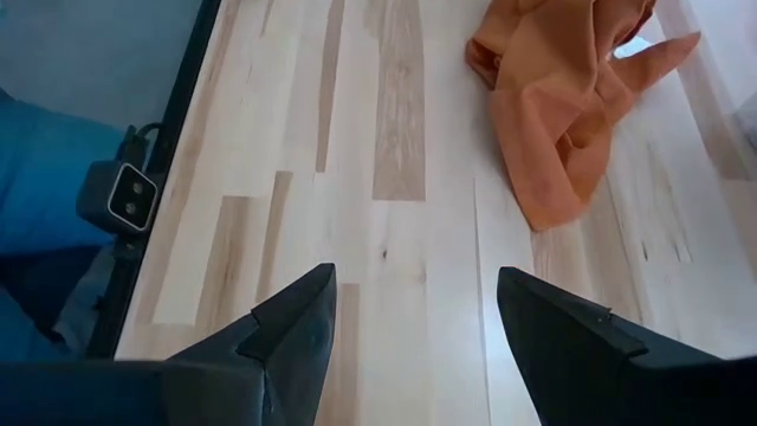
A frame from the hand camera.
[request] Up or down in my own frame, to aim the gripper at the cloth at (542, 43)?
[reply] up
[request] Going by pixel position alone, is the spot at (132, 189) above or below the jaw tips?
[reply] above
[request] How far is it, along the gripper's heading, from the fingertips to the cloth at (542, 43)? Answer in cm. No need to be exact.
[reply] 26
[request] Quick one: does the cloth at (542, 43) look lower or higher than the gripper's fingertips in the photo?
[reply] higher
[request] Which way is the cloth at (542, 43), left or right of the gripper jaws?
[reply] right
